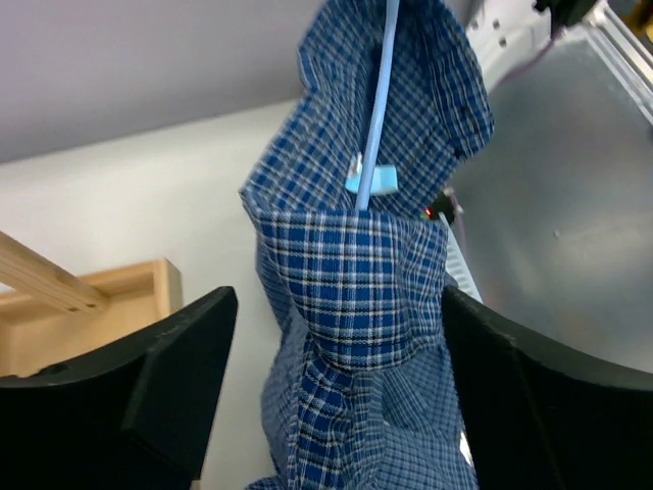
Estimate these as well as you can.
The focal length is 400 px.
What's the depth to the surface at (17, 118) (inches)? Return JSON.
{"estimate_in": 24}
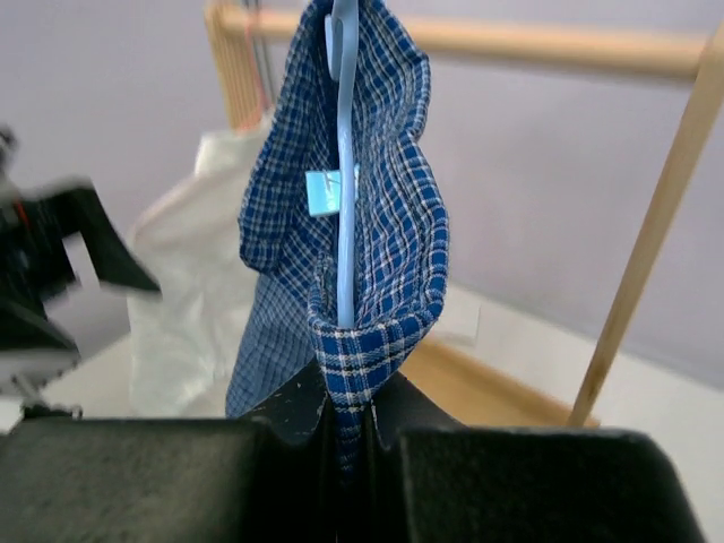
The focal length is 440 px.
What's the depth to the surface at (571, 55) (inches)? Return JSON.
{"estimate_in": 12}
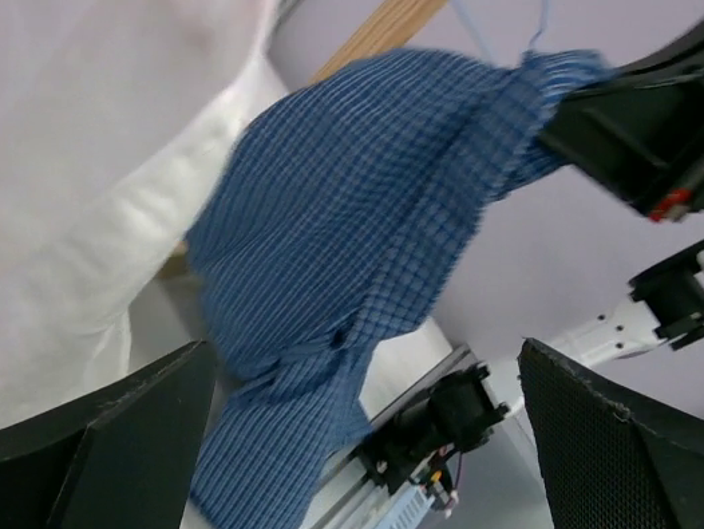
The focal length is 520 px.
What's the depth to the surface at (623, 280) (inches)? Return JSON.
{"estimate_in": 32}
